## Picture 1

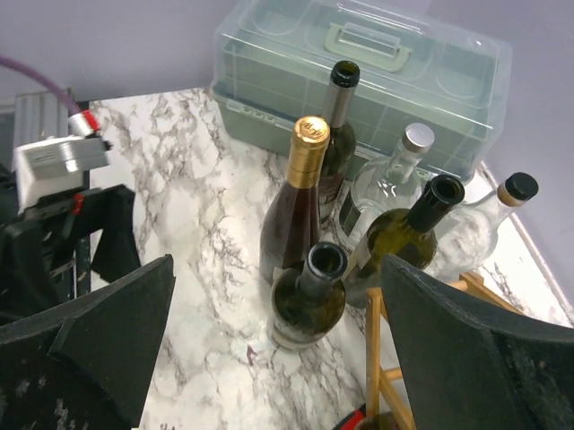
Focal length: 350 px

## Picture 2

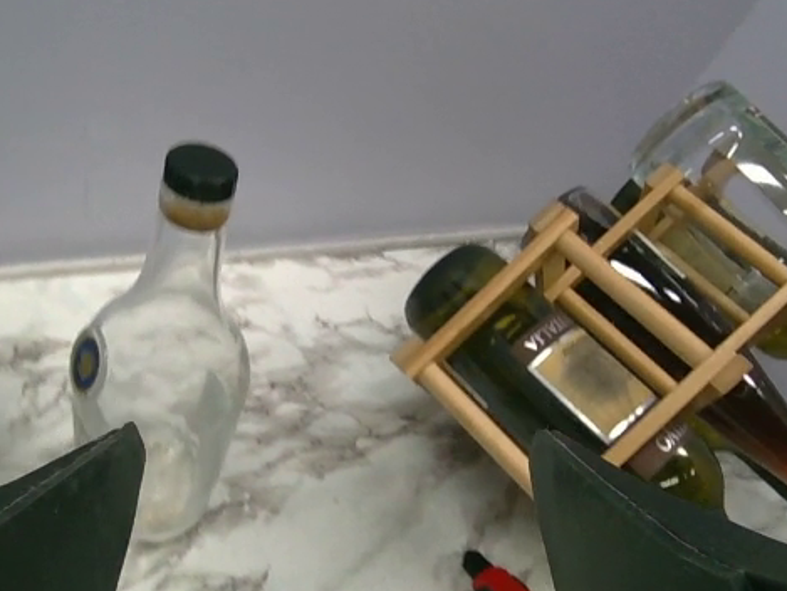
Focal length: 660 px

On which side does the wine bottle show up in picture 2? right
